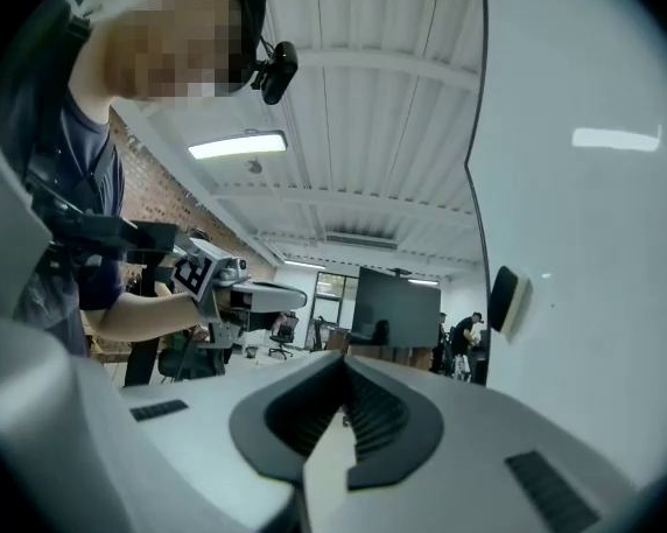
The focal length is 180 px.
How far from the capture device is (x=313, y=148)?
1.783m

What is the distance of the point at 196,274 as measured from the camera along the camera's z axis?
0.205 metres

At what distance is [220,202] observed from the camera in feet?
9.473

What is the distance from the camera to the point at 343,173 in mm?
2088

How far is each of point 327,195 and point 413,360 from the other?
2.522 meters

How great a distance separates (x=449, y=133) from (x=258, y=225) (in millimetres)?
3974

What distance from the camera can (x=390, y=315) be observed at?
165.6 centimetres

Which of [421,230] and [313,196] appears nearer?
[313,196]

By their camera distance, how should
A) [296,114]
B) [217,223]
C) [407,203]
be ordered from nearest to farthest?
[296,114], [407,203], [217,223]

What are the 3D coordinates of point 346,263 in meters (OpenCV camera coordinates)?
(0.366, -0.096, 4.772)

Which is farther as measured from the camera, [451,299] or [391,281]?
[451,299]

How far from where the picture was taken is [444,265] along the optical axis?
12.658ft

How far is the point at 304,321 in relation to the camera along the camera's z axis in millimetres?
5056

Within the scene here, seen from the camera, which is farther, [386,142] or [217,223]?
[217,223]

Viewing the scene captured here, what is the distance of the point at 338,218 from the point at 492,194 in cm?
298.1

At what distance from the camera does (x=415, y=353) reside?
1.928 m

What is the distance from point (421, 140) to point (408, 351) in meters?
2.378

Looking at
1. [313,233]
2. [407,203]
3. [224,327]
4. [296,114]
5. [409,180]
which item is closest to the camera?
[224,327]

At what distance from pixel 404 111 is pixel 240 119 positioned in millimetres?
1540

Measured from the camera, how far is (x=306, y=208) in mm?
2978

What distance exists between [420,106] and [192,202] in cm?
320.5

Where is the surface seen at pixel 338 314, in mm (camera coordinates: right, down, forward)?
(139, 1324, 4755)

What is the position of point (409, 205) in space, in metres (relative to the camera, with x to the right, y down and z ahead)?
(1.108, -0.883, 2.331)
